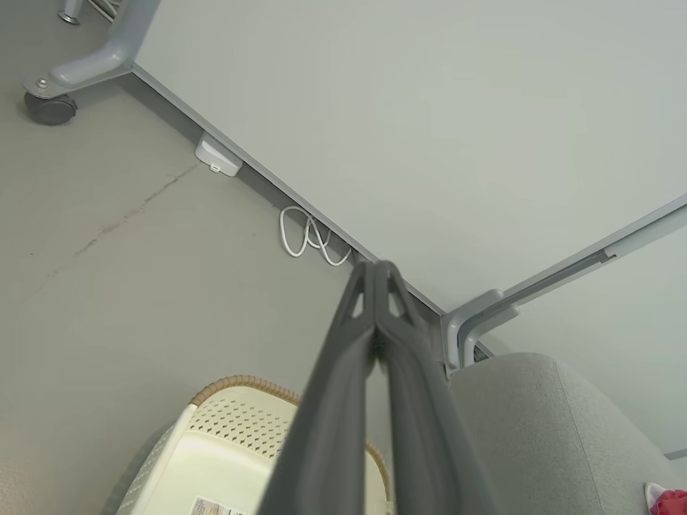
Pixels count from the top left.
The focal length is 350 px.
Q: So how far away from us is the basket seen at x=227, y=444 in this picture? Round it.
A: Somewhere near 20 in.
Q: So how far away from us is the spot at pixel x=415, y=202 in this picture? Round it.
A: Somewhere near 30 in.
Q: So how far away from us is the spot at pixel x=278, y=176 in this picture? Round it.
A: Somewhere near 31 in.
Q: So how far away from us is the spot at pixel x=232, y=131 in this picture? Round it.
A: Somewhere near 29 in.
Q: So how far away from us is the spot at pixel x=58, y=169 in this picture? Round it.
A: Somewhere near 22 in.
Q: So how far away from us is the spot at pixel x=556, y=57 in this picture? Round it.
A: Somewhere near 21 in.
